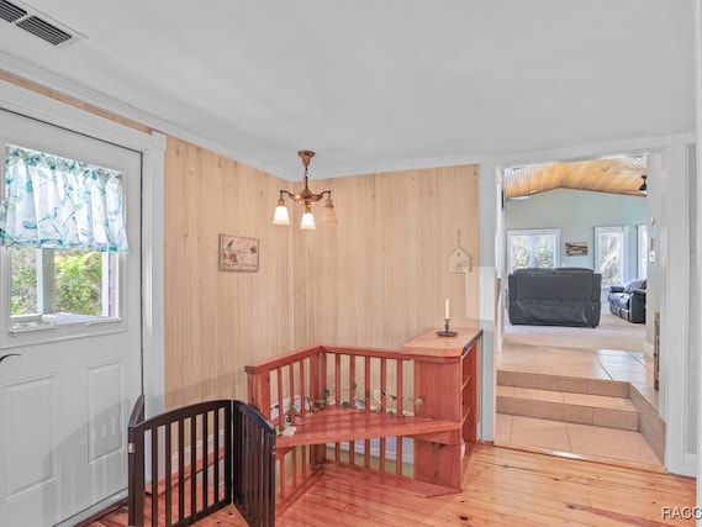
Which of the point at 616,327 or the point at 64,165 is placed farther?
the point at 616,327

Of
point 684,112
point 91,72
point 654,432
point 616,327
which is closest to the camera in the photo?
point 91,72

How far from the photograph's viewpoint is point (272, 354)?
3688 millimetres

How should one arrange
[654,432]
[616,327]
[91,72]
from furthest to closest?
[616,327] → [654,432] → [91,72]

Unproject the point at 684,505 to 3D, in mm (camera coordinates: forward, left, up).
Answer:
(2372, -1932, -1402)

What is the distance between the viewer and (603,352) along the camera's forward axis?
499 cm

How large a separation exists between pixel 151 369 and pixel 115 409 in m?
0.28

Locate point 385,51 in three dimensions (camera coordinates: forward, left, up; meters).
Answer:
(1.77, -0.15, 0.91)

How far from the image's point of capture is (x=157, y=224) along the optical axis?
2.59m

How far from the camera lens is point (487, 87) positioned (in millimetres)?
2112

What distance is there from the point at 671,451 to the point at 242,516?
2778 millimetres

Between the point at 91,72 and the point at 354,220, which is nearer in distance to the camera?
the point at 91,72

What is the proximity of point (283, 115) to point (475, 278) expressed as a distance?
1.94m

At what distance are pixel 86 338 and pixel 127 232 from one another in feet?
2.10

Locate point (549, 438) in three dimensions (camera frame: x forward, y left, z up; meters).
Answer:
(3.27, -1.58, -1.40)

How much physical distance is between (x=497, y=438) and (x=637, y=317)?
583 cm

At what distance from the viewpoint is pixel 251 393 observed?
2395 millimetres

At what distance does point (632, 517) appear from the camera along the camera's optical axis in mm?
2267

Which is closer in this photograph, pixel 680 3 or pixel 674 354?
pixel 680 3

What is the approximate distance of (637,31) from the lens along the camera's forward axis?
1.61m

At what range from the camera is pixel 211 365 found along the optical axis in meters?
3.01

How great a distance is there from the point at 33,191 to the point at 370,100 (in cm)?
176

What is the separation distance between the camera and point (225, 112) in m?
2.46
